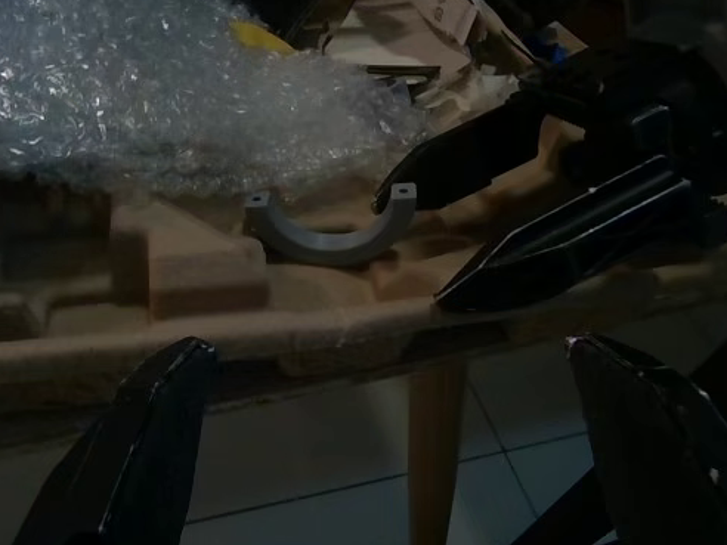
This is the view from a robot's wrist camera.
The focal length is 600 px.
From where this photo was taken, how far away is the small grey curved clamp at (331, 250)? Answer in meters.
0.235

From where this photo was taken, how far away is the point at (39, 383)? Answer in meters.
0.178

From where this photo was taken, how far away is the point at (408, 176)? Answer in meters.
0.245

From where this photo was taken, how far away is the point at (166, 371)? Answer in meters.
0.088

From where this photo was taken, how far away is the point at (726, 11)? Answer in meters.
0.195

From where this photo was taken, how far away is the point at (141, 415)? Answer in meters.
0.078

